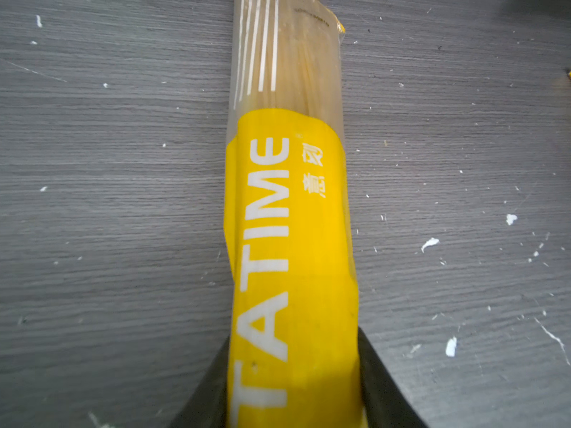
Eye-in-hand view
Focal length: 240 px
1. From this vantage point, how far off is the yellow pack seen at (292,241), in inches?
3.0 inches
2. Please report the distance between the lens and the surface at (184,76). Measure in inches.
6.8 inches
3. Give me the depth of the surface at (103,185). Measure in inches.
5.8 inches
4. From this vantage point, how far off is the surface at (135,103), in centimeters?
16.3 centimeters
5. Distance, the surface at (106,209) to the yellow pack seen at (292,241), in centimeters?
12.7 centimeters
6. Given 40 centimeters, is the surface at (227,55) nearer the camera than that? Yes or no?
yes
